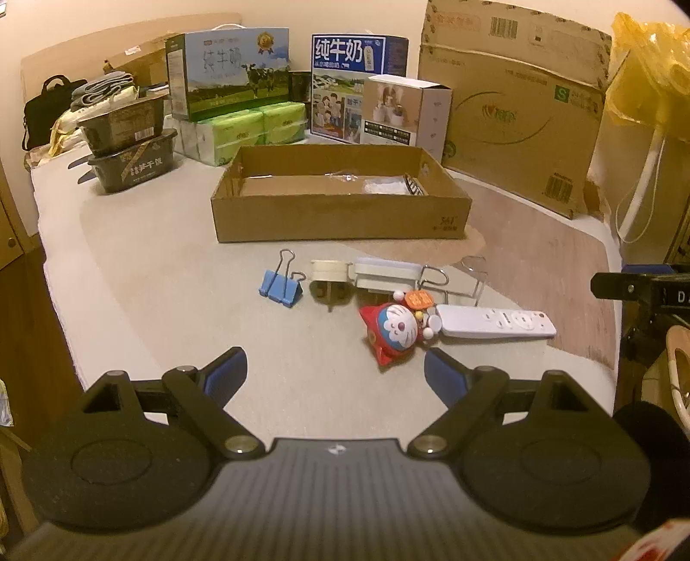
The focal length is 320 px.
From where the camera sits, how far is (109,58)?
946 millimetres

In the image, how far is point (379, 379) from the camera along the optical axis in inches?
10.05

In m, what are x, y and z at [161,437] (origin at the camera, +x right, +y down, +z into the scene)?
(-0.038, 0.036, 0.055)

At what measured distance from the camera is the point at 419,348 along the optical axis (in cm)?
28.2

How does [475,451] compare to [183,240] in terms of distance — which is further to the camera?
[183,240]

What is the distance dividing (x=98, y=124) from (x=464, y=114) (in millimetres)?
717

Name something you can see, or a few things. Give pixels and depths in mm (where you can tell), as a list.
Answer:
- red Doraemon toy (393, 332): 249 mm
- white remote (494, 325): 284 mm
- wire stand (453, 276)
- blue binder clip (280, 288): 318 mm
- white flat case (386, 272): 286 mm
- white box (406, 112): 516 mm

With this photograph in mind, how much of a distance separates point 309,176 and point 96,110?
0.944m

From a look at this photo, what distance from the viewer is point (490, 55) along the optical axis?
0.457 m

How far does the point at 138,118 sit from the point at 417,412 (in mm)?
655

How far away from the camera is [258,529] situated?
38 millimetres

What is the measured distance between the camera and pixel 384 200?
37.5 centimetres

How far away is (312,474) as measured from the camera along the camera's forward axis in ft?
0.169

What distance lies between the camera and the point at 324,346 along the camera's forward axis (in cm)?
28.0

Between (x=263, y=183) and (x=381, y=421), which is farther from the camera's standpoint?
(x=263, y=183)

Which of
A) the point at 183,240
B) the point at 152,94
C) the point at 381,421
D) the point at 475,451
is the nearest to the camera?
the point at 475,451

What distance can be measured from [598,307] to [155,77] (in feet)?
5.212

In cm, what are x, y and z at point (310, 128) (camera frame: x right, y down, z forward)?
(-7.0, -38.3, 78.8)
